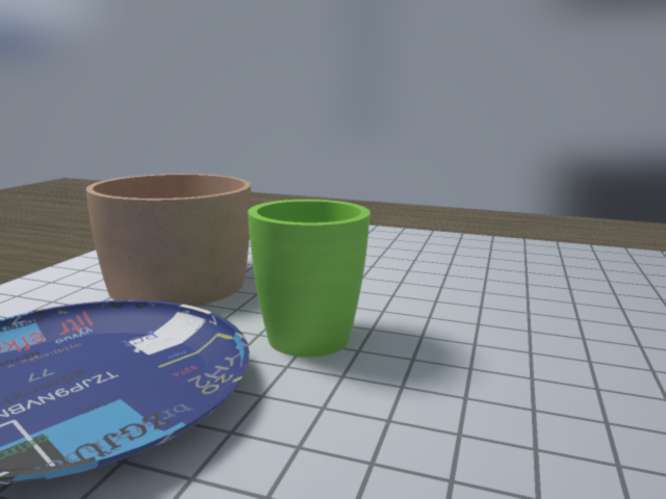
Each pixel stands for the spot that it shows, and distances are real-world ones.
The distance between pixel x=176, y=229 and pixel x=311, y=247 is 102 mm.
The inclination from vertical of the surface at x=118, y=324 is 67 deg.
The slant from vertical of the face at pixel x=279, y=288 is 7 deg.
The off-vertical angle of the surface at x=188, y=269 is 7 deg.
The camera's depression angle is 16 deg.
